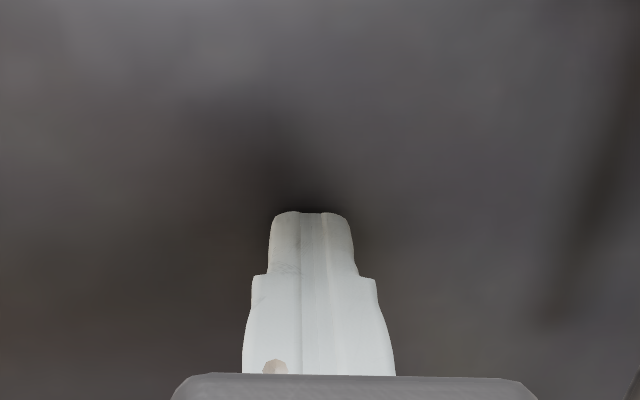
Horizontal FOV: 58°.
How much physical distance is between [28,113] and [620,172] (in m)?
0.167

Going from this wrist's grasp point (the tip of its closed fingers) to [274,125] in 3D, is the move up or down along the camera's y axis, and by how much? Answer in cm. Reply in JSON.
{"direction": "up", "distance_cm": 3.1}

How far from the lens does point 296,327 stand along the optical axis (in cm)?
11.0

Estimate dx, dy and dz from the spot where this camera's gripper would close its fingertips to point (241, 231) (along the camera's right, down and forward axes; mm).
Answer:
(-19, -2, -2)

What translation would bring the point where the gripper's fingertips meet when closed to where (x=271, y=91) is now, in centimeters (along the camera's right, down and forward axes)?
(-0.9, -3.9, -2.2)

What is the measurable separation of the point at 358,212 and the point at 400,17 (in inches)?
2.22

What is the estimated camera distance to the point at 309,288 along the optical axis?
0.125 m

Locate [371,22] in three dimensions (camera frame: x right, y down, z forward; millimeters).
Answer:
(13, -43, 141)

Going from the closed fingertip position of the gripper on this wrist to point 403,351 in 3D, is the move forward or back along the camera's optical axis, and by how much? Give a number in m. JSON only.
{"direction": "forward", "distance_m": 0.034}

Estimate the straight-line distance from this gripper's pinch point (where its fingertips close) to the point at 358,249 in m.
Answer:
0.017

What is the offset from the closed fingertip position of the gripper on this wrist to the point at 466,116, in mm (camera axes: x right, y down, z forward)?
(43, -34, -9)

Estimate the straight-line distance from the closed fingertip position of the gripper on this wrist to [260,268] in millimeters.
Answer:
18

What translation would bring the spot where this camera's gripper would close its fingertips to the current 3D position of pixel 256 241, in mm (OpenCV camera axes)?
(-15, 1, 1)

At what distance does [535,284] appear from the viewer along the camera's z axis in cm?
19.6

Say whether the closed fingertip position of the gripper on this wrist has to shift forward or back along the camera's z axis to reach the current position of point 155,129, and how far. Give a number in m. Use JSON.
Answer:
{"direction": "back", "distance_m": 0.022}

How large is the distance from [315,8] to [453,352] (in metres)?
0.131

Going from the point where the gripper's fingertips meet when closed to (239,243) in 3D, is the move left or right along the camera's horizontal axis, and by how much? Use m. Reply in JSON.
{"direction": "left", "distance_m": 0.020}

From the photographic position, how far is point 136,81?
0.458 feet

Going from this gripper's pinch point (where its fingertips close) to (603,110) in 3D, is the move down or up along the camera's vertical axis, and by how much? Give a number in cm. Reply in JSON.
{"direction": "up", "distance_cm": 3.7}

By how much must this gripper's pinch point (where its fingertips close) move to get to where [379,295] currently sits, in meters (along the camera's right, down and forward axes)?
(0.022, 0.020, 0.019)
